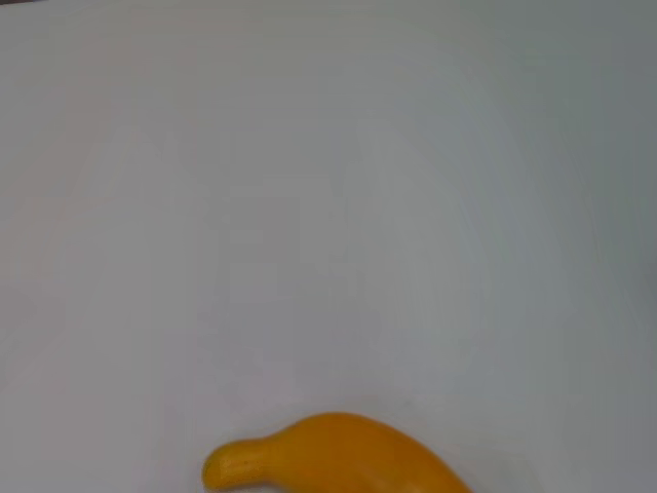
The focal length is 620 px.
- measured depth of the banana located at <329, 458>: 0.232 m
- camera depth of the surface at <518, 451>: 0.258 m
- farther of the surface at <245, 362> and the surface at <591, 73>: The surface at <591, 73>
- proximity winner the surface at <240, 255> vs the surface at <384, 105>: The surface at <240, 255>
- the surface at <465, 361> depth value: 0.284 m
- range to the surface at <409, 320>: 0.298 m
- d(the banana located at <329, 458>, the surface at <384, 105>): 0.223 m
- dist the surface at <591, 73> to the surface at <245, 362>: 0.278 m
